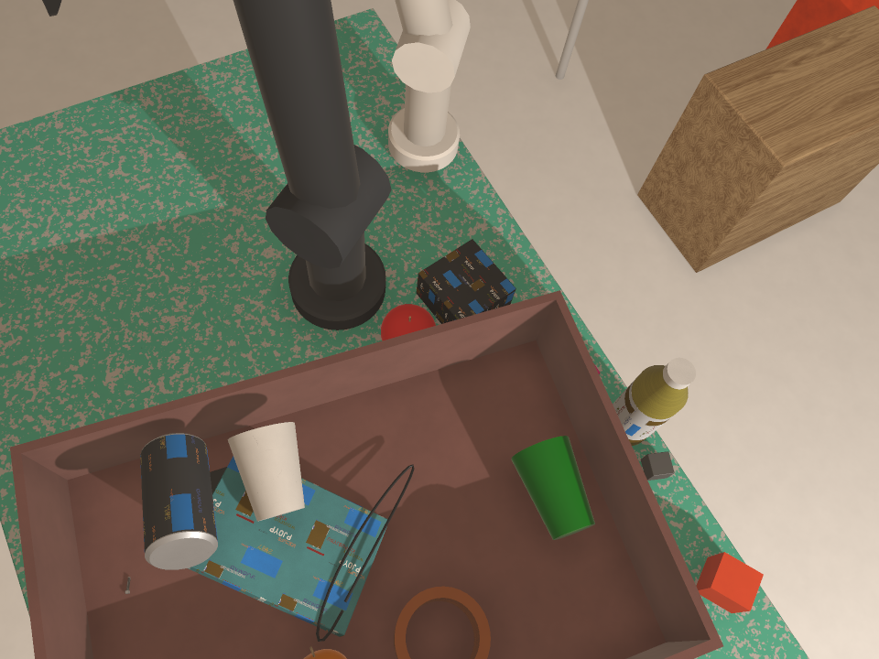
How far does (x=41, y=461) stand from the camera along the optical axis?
75.0 centimetres

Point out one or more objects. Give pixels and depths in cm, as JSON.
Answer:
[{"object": "block", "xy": [657, 466], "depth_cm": 85.6}, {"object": "bottle", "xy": [654, 398], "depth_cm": 77.0}]

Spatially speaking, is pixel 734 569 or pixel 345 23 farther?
pixel 345 23

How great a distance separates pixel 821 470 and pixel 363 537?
57.49 inches

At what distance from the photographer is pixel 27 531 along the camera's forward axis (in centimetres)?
68.5

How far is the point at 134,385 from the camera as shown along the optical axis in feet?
2.873

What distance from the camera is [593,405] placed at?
81.1cm

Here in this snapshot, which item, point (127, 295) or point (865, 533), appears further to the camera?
point (865, 533)

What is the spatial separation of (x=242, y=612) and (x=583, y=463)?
1.388ft

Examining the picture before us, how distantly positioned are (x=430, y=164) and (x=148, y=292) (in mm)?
415

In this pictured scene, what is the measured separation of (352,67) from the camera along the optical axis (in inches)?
43.72

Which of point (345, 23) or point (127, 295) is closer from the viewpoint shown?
point (127, 295)

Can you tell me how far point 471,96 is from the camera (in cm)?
222.6

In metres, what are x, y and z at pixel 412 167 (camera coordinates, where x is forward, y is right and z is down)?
(1.028, -0.038, -0.230)

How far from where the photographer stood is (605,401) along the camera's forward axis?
2.576 ft

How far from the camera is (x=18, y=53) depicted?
216.1cm

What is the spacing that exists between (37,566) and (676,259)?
1762mm

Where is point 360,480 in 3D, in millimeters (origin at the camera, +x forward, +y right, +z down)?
(846, -93, 177)
